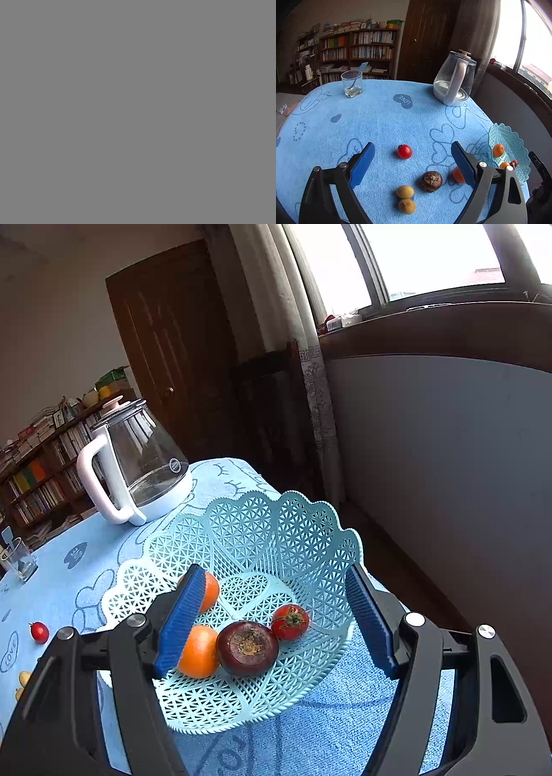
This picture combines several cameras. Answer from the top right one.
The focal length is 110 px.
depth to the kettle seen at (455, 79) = 0.266 metres
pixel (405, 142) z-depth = 0.224 metres
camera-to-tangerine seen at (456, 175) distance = 0.162 metres
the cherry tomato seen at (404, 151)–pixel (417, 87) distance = 0.303 metres
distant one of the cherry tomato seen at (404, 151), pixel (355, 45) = Pixel (355, 45)
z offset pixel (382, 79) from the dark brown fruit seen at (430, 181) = 1.591 metres
